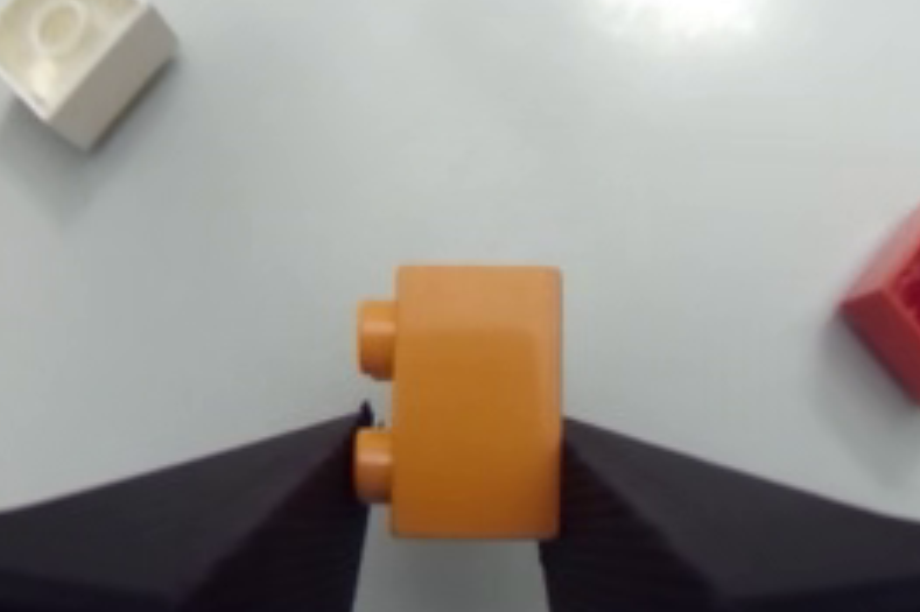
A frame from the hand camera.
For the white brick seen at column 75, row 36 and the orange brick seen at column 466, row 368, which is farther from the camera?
the white brick
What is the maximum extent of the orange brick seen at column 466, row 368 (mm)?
approximately 33 mm
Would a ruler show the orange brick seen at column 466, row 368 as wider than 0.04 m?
no
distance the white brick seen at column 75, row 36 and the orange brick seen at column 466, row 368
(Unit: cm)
approximately 10.9 cm
